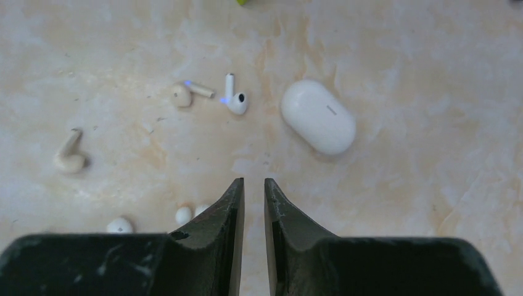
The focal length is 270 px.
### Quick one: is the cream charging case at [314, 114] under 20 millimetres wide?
no

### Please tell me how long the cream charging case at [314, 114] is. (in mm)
65 millimetres

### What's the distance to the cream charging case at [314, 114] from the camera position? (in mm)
198 millimetres

